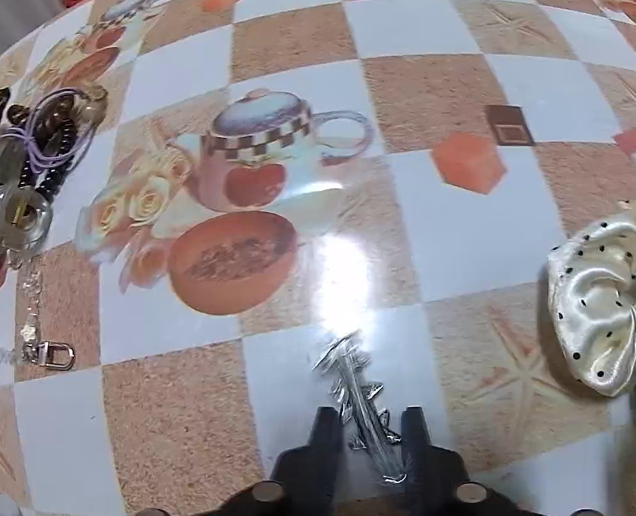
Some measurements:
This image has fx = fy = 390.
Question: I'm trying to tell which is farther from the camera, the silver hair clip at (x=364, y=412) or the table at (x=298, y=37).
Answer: table

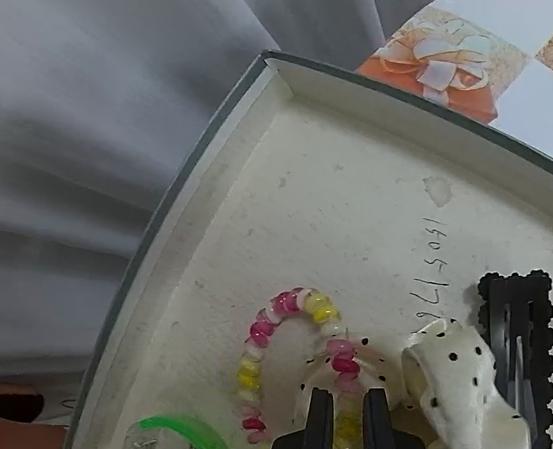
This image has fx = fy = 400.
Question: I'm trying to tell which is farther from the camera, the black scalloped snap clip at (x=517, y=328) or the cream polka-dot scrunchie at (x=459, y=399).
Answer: black scalloped snap clip

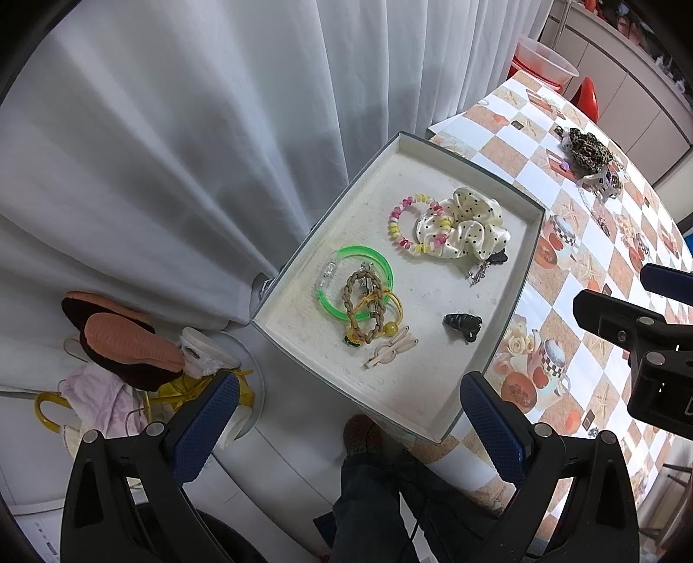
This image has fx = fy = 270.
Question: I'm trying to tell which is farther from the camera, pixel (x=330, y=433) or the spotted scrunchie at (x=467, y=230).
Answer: pixel (x=330, y=433)

